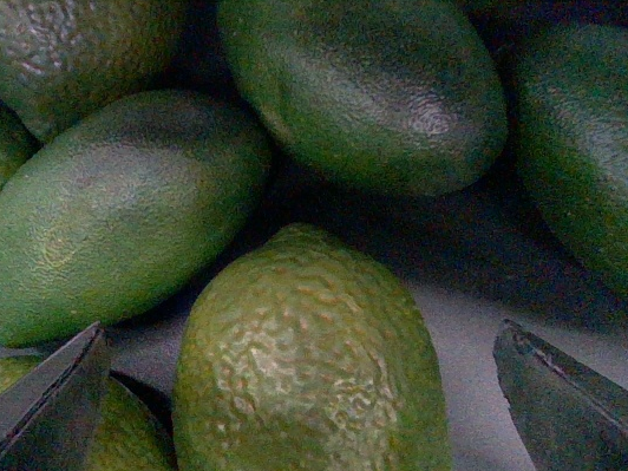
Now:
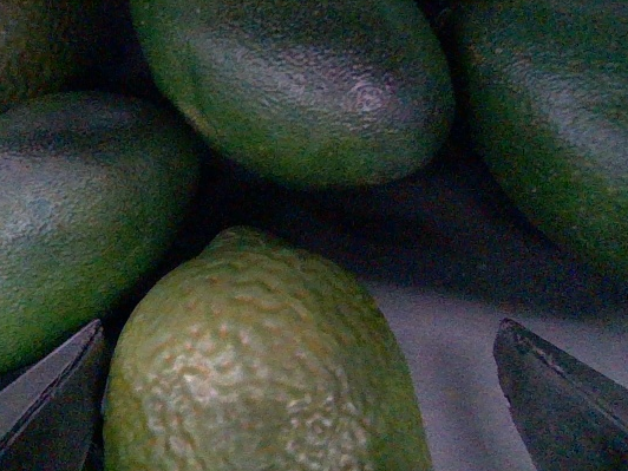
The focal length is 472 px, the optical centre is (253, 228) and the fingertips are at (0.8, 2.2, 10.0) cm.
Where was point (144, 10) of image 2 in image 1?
[238, 22]
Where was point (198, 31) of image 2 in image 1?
[294, 50]
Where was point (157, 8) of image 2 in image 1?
[253, 24]
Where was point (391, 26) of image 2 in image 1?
[464, 64]
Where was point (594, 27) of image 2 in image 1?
out of view
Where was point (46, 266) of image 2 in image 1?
[143, 242]
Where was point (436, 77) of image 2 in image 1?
[495, 109]
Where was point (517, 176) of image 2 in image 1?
[555, 201]
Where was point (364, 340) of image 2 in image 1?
[404, 337]
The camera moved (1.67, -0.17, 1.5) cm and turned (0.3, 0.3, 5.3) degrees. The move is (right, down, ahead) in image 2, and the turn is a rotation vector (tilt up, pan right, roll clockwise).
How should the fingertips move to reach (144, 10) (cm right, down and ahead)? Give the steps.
Same point in image 1: (238, 22)
Lens distortion: small
With the camera's turn undone = (238, 22) rotated by (-0.3, -0.3, -5.3) degrees = (217, 27)
Disparity in x = 217 - 144 = 73 px
Pixels from centre = 217 - 253 = -36 px
Depth = (focal length · move right - pixels from centre · move ahead) / disparity = (472 · 1.67 - (-36) · 1.5) / 73 = (788.24 - (-54)) / 73 = 842.24 / 73 = 11.5 cm
Right of the camera = (x - centre x) · depth / focal length = (144 - 253) · 11.5 / 472 = -2.7 cm
Down from the camera = (y - centre y) · depth / focal length = (10 - 228) · 11.5 / 472 = -5.3 cm
From the fingertips = (right, down, depth) - fingertips = (-2.7, -5.3, 11.5) - (0.8, 2.2, 10.0) = (-3.5, -7.5, 1.5) cm
Between the fingers? no
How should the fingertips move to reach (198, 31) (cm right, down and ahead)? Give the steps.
Same point in image 1: (294, 50)
Lens distortion: small
With the camera's turn undone = (294, 50) rotated by (-0.3, -0.3, -5.3) degrees = (275, 50)
Disparity in x = 275 - 198 = 77 px
Pixels from centre = 275 - 253 = 22 px
Depth = (focal length · move right - pixels from centre · move ahead) / disparity = (472 · 1.67 - 22 · 1.5) / 77 = (788.24 - 33) / 77 = 755.24 / 77 = 9.8 cm
Right of the camera = (x - centre x) · depth / focal length = (198 - 253) · 9.8 / 472 = -1.1 cm
Down from the camera = (y - centre y) · depth / focal length = (31 - 228) · 9.8 / 472 = -4.1 cm
From the fingertips = (right, down, depth) - fingertips = (-1.1, -4.1, 9.8) - (0.8, 2.2, 10.0) = (-1.9, -6.3, -0.2) cm
Between the fingers? no
